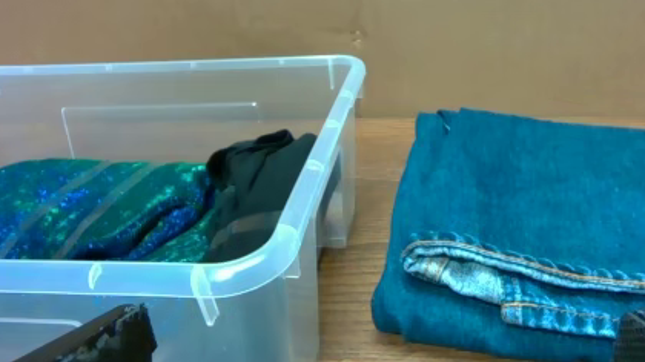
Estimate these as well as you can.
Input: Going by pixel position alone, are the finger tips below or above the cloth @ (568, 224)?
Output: Below
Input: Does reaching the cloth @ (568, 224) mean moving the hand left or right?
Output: right
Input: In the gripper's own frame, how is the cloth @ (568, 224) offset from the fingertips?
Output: 126mm right; 115mm down; 217mm forward
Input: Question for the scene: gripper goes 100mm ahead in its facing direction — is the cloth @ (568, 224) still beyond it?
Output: Yes
